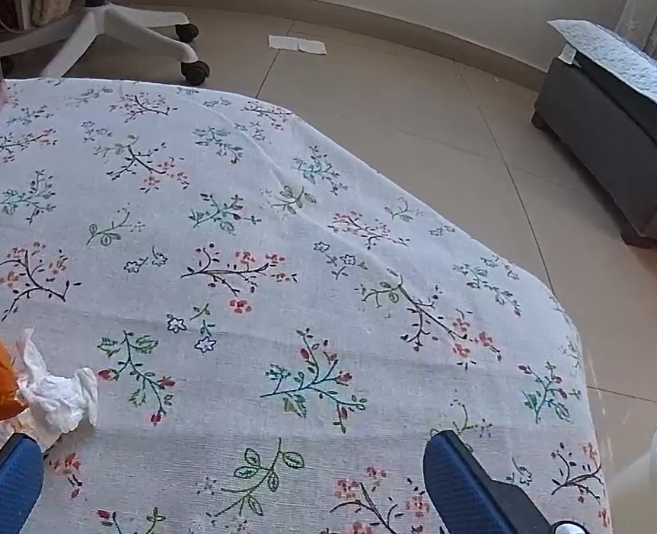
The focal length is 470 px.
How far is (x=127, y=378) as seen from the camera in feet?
0.627

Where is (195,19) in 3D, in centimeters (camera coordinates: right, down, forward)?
(-40.3, -83.9, 137.4)

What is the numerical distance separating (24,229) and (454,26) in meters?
1.688

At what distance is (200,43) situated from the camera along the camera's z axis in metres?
1.200

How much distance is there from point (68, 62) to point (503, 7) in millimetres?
1438

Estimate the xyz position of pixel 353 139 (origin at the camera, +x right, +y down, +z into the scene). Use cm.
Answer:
(5.8, -26.4, 95.1)

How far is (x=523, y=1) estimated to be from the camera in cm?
141.4

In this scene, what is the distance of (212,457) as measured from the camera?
172 mm

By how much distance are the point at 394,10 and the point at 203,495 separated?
5.635 ft

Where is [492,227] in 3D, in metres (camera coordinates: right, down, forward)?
(0.308, -0.077, 0.841)

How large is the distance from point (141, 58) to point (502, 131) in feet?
3.155

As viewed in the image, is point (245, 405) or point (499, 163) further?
point (499, 163)

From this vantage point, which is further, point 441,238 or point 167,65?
point 167,65

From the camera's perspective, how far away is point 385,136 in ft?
3.256

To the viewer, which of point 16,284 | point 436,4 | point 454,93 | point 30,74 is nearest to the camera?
point 16,284

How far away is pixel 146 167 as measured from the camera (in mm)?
300

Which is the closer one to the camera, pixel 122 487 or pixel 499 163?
pixel 122 487

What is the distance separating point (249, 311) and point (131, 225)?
0.092 metres

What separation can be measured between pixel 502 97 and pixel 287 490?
5.035ft

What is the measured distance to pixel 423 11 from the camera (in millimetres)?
1504

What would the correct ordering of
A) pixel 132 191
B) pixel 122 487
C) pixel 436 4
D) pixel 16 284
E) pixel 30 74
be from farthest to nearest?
pixel 436 4
pixel 30 74
pixel 132 191
pixel 16 284
pixel 122 487

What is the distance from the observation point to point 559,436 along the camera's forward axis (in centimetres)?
20.8

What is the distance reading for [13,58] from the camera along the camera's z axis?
0.979m
